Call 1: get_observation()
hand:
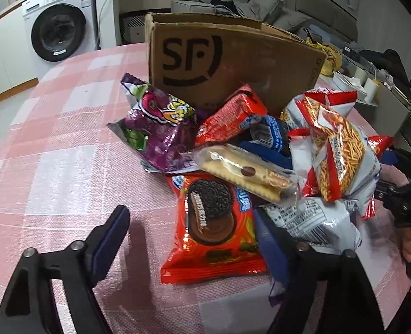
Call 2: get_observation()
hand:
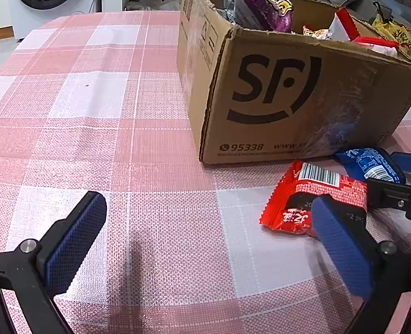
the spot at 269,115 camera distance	17.6 cm
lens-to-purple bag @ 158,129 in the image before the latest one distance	16.2 cm
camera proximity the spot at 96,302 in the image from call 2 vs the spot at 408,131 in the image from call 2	the spot at 96,302 in the image from call 2
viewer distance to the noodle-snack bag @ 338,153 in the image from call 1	12.0 cm
